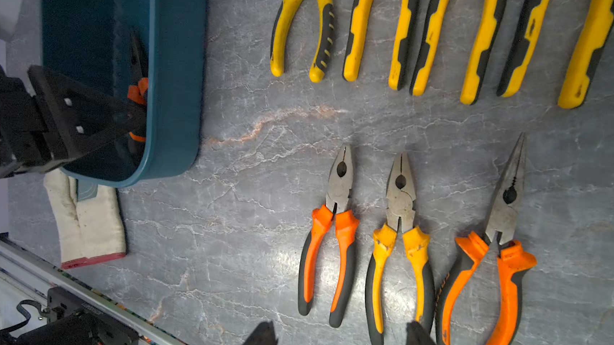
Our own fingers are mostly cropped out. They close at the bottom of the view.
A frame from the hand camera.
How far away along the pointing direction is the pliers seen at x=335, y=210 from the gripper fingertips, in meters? 0.133
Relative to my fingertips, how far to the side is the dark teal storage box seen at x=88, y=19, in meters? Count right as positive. -0.273
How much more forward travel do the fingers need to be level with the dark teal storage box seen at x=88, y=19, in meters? 0.253
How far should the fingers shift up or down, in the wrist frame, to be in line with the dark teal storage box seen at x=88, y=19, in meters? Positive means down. -0.134
